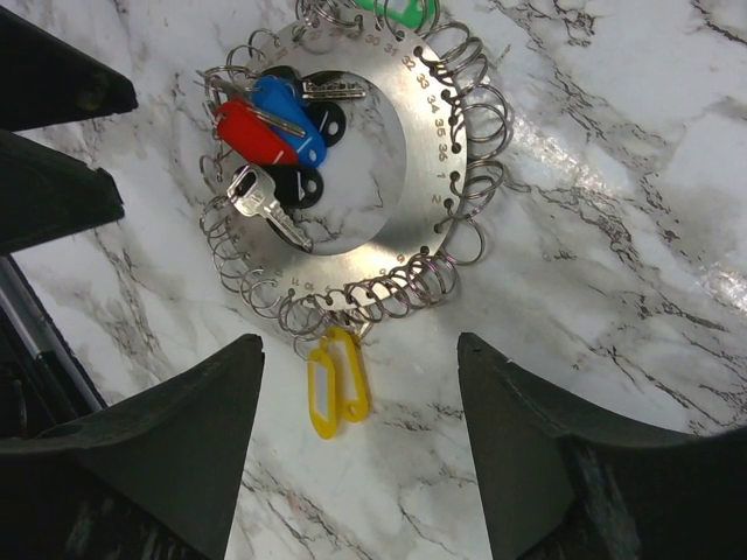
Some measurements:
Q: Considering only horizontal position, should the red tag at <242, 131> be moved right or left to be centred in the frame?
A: right
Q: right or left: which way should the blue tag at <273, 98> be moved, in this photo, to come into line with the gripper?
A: right
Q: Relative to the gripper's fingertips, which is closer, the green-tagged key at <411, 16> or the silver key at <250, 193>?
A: the silver key
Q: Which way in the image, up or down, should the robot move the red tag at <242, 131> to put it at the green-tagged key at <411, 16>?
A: up
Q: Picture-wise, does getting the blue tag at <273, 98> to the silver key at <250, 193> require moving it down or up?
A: down
